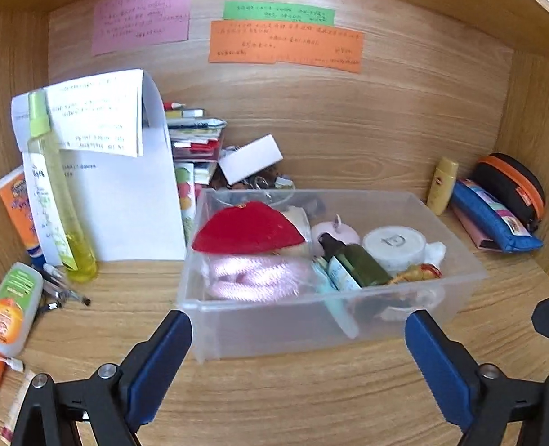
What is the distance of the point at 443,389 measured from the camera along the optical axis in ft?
0.210

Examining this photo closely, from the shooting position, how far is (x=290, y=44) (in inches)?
12.30

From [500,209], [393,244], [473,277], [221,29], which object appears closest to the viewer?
[473,277]

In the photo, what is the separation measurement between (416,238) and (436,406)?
0.522 ft

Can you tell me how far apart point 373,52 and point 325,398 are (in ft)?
1.371

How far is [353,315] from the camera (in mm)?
189

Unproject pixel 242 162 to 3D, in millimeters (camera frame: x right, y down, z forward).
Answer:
(-38, -71, 321)

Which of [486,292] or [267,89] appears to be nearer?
[486,292]

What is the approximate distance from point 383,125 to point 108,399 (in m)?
0.441

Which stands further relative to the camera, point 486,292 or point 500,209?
point 500,209

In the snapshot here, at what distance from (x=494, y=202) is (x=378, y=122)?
22.8 centimetres

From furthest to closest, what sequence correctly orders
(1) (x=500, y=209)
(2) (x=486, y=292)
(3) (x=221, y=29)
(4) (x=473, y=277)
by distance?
(1) (x=500, y=209) → (3) (x=221, y=29) → (2) (x=486, y=292) → (4) (x=473, y=277)

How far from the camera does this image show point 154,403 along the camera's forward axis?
0.223 ft

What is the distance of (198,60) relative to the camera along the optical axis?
1.021 ft

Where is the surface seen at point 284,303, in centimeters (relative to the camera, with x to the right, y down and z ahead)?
(0.6, 4.9, 16.6)

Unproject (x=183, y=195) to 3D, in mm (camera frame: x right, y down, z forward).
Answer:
(-101, -31, 293)

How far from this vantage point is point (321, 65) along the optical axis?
0.332 metres

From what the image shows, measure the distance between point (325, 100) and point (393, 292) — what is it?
0.945 feet

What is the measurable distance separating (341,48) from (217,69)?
0.557 ft

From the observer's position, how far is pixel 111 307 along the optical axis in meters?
0.242

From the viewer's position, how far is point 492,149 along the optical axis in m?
0.410

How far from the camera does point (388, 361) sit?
203mm
